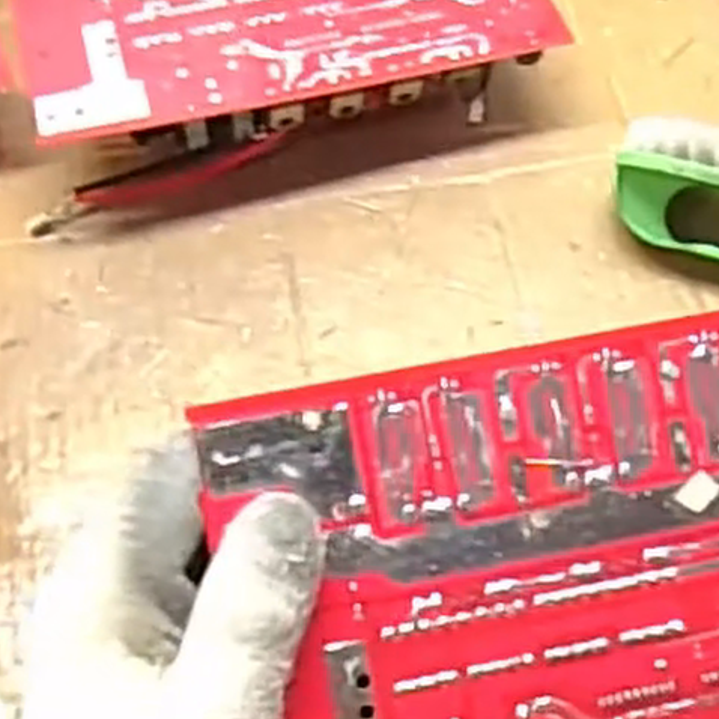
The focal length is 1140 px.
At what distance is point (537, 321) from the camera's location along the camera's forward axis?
416mm

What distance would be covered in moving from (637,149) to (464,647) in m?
0.193

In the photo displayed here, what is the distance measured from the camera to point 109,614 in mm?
278

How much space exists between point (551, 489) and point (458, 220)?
0.161 metres

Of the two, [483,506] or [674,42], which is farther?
[674,42]

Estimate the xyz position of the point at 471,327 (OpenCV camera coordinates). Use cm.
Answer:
(4.1, -1.2, 41.5)

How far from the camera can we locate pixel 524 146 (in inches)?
18.09

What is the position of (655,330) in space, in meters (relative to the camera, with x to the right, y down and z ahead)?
(0.081, -0.008, 0.311)

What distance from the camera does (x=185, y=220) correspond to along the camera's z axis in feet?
1.474

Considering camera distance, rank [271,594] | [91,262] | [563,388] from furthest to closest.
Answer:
[91,262], [563,388], [271,594]

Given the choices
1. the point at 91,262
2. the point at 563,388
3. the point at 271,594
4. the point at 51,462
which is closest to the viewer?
the point at 271,594

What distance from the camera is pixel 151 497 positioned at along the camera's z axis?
0.287m

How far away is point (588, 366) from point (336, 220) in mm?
163

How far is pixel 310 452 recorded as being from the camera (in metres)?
0.301

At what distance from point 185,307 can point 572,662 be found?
0.198 metres

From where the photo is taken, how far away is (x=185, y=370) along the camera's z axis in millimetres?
409

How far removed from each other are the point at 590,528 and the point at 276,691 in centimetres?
9.5

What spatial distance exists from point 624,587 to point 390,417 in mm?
79

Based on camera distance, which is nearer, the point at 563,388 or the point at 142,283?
the point at 563,388

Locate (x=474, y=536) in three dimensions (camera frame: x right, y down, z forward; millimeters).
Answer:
(31, 47, 303)

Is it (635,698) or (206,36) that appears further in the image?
(206,36)

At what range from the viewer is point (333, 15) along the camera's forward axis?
0.440m

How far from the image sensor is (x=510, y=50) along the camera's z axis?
43.1cm
